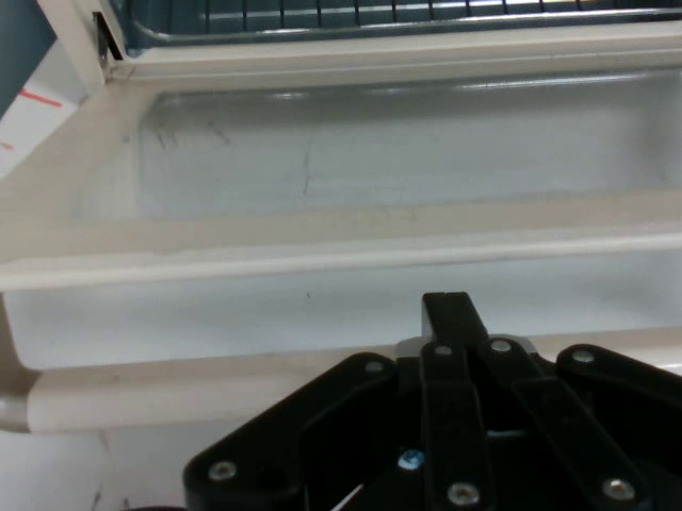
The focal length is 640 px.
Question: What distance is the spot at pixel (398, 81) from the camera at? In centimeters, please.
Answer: 45.1 centimeters, roughly.

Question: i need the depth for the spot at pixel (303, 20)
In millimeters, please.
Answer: Its depth is about 435 millimeters.

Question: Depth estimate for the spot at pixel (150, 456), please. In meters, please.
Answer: 0.359 meters or so.

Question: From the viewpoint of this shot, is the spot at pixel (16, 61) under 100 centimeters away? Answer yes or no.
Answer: Yes.

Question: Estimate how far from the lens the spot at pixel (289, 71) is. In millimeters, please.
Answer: Depth: 432 millimeters.

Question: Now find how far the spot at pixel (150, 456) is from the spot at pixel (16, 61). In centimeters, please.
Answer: It comes to 32.2 centimeters.

